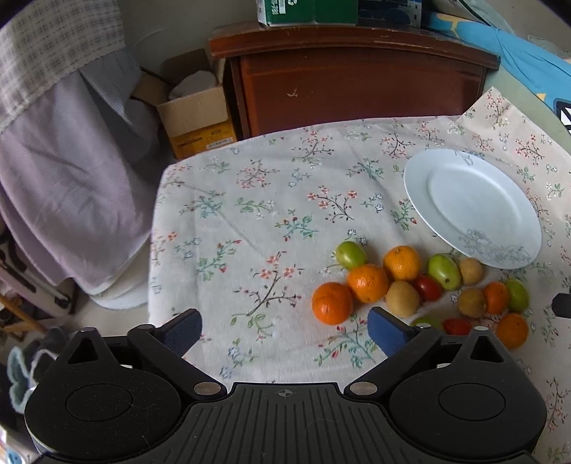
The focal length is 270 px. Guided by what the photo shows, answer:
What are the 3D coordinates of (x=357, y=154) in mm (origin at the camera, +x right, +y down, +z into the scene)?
(96, -125, 334)

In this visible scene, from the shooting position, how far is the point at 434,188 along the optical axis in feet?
0.930

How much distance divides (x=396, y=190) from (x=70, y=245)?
54.0cm

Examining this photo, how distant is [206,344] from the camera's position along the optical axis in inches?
7.73

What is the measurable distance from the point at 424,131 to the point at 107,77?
20.96 inches

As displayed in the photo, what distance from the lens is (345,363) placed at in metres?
0.182

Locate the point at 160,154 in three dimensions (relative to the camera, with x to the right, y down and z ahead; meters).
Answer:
(-0.249, -0.182, 0.462)

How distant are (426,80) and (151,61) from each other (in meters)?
0.650

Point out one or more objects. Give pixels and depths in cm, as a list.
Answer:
- empty white plate (470,207): 26.3 cm
- open cardboard box (196,114): 41.6 cm
- brown wooden cabinet (357,89): 32.7 cm

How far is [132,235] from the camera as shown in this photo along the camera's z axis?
0.461 metres

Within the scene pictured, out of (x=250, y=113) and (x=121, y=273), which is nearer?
(x=250, y=113)

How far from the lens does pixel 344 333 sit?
19.7cm

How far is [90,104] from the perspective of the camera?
0.280 m

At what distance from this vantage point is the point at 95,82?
27.2 cm

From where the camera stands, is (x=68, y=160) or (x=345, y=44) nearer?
(x=345, y=44)

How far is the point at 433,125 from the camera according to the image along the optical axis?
0.378 meters

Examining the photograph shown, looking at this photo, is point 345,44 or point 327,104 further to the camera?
point 327,104

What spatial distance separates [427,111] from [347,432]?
1.589ft
